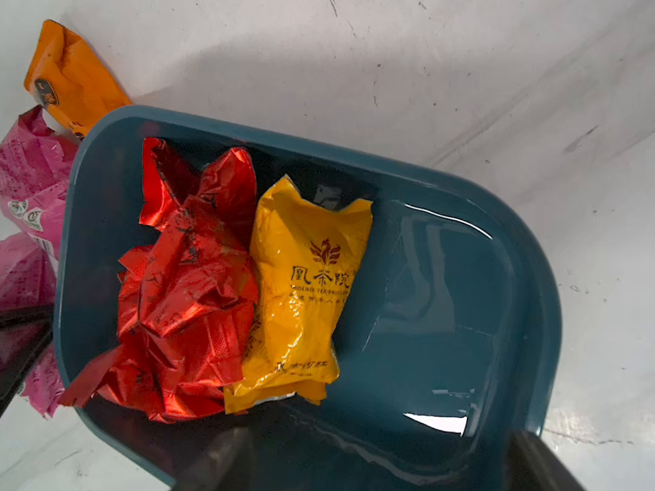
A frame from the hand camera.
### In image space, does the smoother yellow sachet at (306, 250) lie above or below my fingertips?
In the picture, the smoother yellow sachet at (306, 250) is above the fingertips.

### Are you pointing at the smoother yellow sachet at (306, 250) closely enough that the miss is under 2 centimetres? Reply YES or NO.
NO

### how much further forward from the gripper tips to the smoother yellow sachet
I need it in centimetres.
9.2 centimetres ahead.

